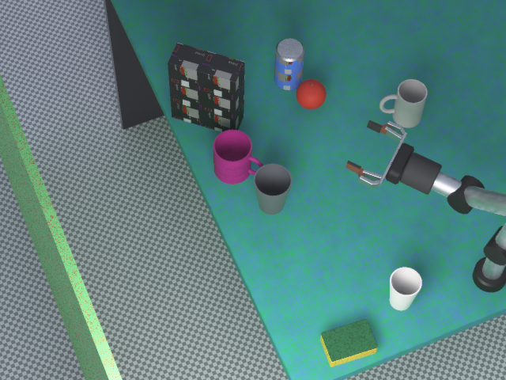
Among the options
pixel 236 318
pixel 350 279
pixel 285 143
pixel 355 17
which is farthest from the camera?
pixel 236 318

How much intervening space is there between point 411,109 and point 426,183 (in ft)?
0.928

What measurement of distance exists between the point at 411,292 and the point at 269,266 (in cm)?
30.8

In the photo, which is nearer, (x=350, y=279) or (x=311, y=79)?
(x=350, y=279)

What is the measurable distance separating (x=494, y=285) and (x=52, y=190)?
55.14 inches

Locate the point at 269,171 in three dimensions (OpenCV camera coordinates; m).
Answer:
(0.037, -0.041, 2.654)

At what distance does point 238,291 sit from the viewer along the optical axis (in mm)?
3300

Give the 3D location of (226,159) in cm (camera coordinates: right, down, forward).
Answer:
(-6.0, -6.9, 275.6)

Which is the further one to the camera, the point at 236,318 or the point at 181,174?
the point at 181,174

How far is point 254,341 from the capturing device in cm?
322.8

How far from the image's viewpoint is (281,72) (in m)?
2.798

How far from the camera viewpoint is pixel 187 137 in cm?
278.8

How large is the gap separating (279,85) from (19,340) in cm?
100.5

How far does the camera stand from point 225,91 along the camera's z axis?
264.8cm

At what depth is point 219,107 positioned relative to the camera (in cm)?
271.0

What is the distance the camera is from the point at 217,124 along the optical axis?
277.6cm

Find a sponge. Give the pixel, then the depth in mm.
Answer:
(349, 343), 2504 mm

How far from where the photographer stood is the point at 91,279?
3310 millimetres
